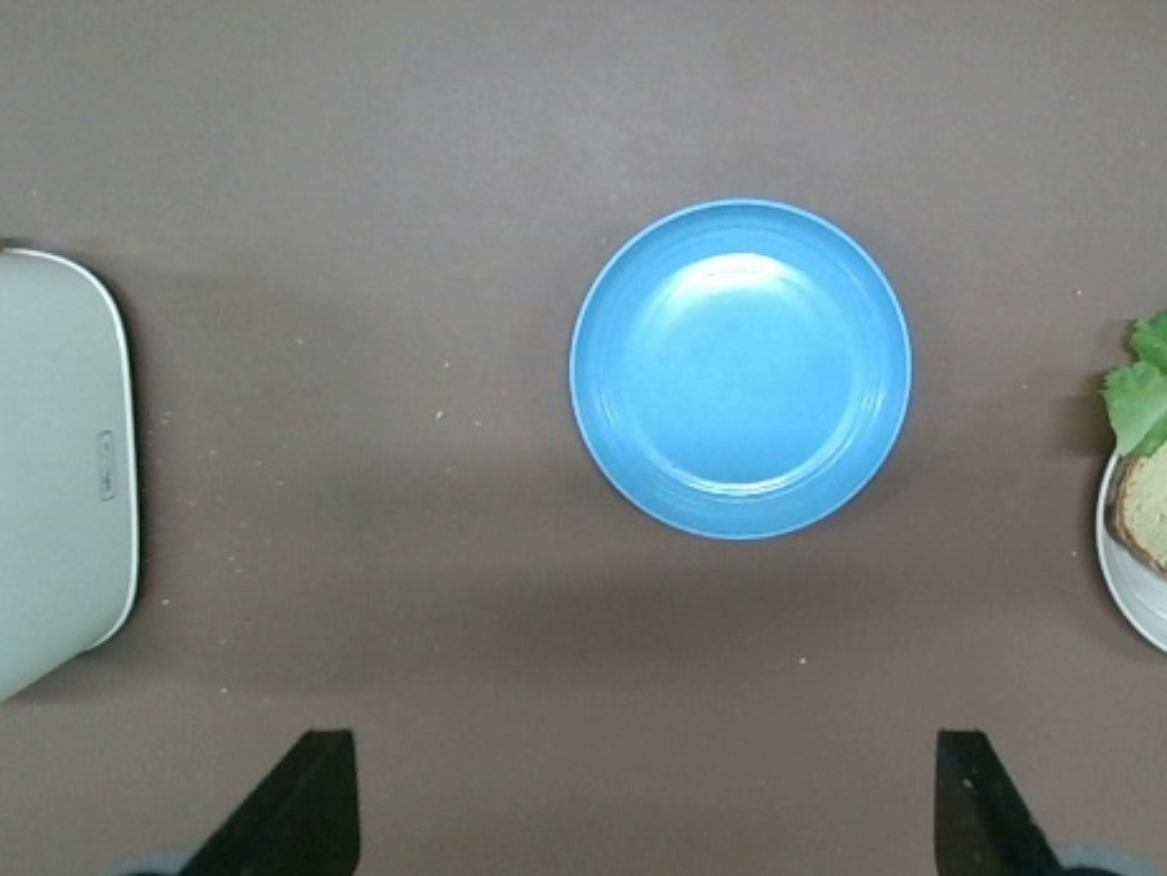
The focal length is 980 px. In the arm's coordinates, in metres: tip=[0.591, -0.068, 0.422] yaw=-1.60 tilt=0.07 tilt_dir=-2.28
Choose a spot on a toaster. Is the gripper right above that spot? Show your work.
Toaster: pixel (13, 424)
Spot straight below the gripper: (656, 390)
Error right in the image ≈ -0.298 m
Error up in the image ≈ 0.007 m (measured in the arm's xy plane; from this camera angle, the point appears below the landing spot)
Image right, in the arm's axes = (cos(yaw), sin(yaw)) = (cos(-1.60), sin(-1.60)) = (-0.029, -1.000)
Image up, in the arm's axes = (-sin(yaw), cos(yaw)) = (1.000, -0.029)
Move = error right · image right + error up · image up = -0.298 · (-0.029, -1.000) + 0.007 · (1.000, -0.029) = (0.016, 0.298) m
Target = tip + move = (0.591, -0.068) + (0.016, 0.298) = (0.607, 0.230) m
Length of the move = √(0.016² + 0.298²) = 0.298 m
Lined up (within 0.02 m)? 0.298 ≥ 0.02, so no
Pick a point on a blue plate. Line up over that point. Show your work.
Blue plate: pixel (740, 355)
Spot straight below the gripper: (656, 390)
Error right in the image ≈ 0.050 m
Error up in the image ≈ 0.018 m
Image right, in the arm's axes = (cos(yaw), sin(yaw)) = (cos(-1.60), sin(-1.60)) = (-0.029, -1.000)
Image up, in the arm's axes = (-sin(yaw), cos(yaw)) = (1.000, -0.029)
Move = error right · image right + error up · image up = 0.050 · (-0.029, -1.000) + 0.018 · (1.000, -0.029) = (0.017, -0.051) m
Target = tip + move = (0.591, -0.068) + (0.017, -0.051) = (0.608, -0.119) m
Length of the move = √(0.017² + (-0.051)²) = 0.054 m
Lined up to begin with (within 0.02 m)? 0.054 ≥ 0.02, so no
